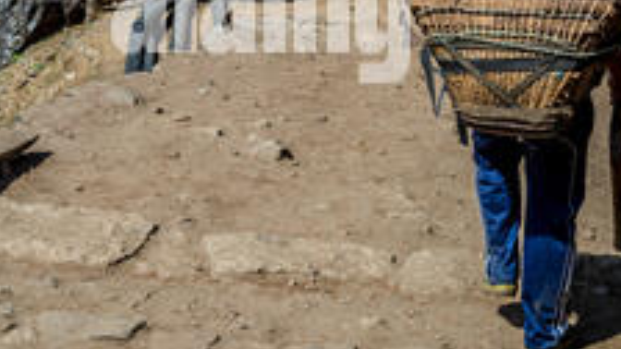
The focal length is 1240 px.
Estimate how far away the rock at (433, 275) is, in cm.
565.2
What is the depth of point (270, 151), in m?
7.863
